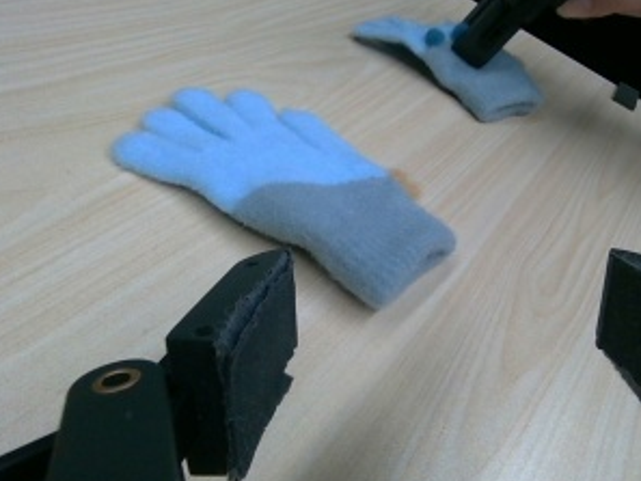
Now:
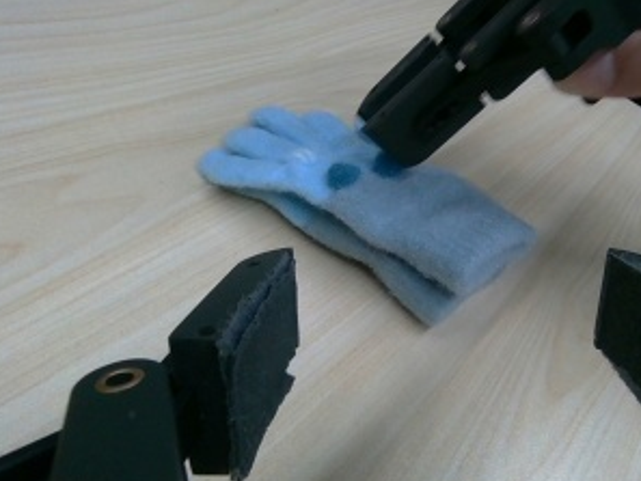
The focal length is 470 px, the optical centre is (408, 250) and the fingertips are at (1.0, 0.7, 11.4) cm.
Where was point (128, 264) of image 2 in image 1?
[29, 265]
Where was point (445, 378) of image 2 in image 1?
[394, 366]
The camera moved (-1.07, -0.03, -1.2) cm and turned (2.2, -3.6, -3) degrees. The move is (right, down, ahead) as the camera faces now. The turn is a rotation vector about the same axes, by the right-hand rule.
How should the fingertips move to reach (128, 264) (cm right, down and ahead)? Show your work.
Same point in image 1: (29, 265)
Lens distortion: small
With the camera's turn undone = (29, 265) rotated by (-2.2, 3.6, 3) degrees = (74, 264)
Disparity in x = 74 - 128 = -54 px
Pixels from centre = 74 - 408 = -334 px
Depth = (focal length * move right - pixels from centre * move ahead) / disparity = (470 * (-1.07) - (-334) * (-1.2)) / (-54) = (-502.9 - 400.8) / (-54) = -903.7 / (-54) = 16.7 cm
Right of the camera = (x - centre x) * depth / focal length = (128 - 408) * 16.7 / 470 = -9.9 cm
Down from the camera = (y - centre y) * depth / focal length = (264 - 250) * 16.7 / 470 = 0.5 cm
From the fingertips = (right, down, depth) - fingertips = (-9.9, 0.5, 16.7) - (1.0, 0.7, 11.4) = (-10.9, -0.2, 5.3) cm
If I closed now, would that point be between the fingertips? no
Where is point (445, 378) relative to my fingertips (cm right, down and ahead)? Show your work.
Same point in image 1: (394, 366)
Lens distortion: small
With the camera's turn undone = (394, 366) rotated by (-2.2, 3.6, 3) degrees = (417, 385)
Disparity in x = 417 - 445 = -28 px
Pixels from centre = 417 - 408 = 9 px
Depth = (focal length * move right - pixels from centre * move ahead) / disparity = (470 * (-1.07) - 9 * (-1.2)) / (-28) = (-502.9 - (-10.8)) / (-28) = -492.1 / (-28) = 17.6 cm
Right of the camera = (x - centre x) * depth / focal length = (445 - 408) * 17.6 / 470 = 1.4 cm
Down from the camera = (y - centre y) * depth / focal length = (378 - 250) * 17.6 / 470 = 4.8 cm
From the fingertips = (right, down, depth) - fingertips = (1.4, 4.8, 17.6) - (1.0, 0.7, 11.4) = (0.4, 4.1, 6.2) cm
If I closed now, would that point be between the fingertips? no
